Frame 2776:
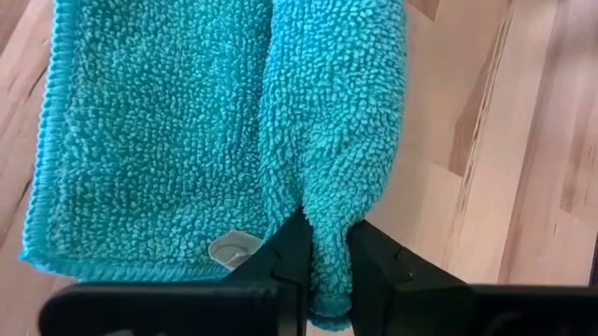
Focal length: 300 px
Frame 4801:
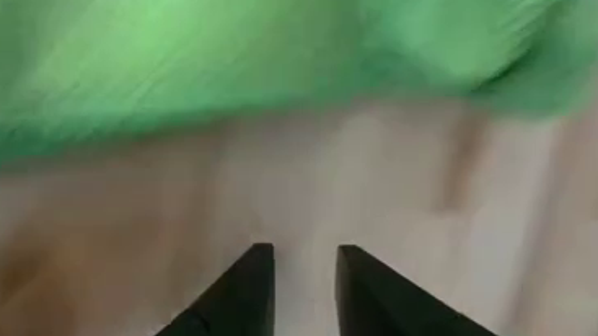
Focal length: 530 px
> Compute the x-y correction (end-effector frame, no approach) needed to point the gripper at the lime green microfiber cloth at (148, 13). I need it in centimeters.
Left 2.9 centimeters, up 5.1 centimeters.
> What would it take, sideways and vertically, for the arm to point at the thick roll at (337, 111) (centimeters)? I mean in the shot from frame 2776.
Right 0.1 centimeters, up 4.1 centimeters.
